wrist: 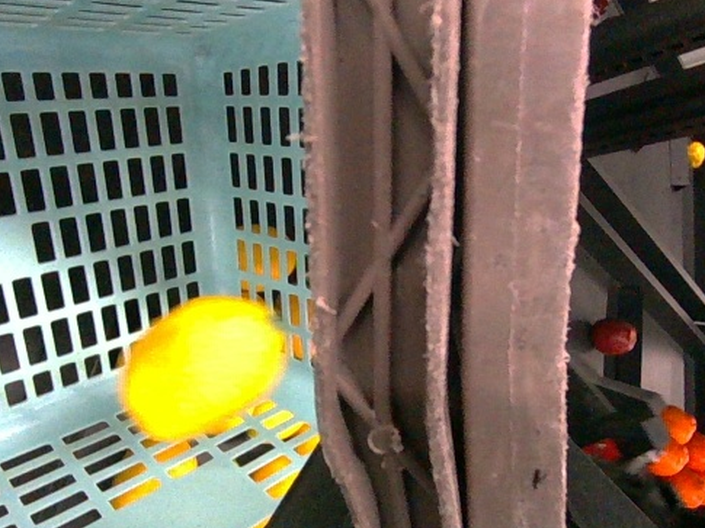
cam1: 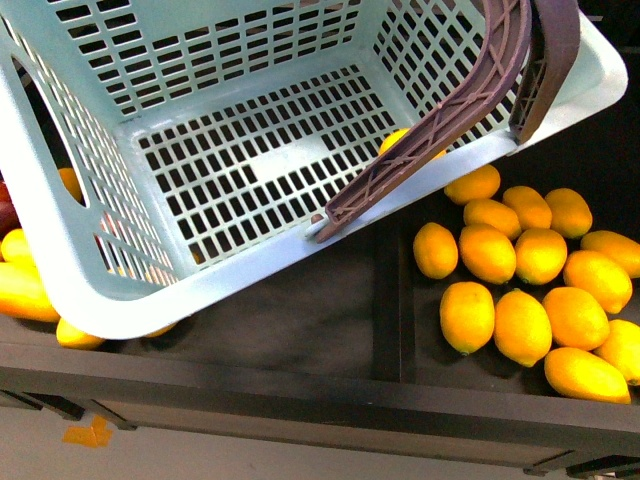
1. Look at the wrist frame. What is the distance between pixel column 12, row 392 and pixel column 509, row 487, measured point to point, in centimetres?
32
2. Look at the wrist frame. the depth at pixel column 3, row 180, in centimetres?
29
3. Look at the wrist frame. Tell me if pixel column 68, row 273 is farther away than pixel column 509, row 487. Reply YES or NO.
YES.
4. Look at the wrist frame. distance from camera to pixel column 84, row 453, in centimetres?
31
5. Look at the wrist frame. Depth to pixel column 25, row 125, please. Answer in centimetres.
29
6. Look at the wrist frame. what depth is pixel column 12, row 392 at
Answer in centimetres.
31
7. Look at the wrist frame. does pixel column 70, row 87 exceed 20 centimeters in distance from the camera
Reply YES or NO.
YES.
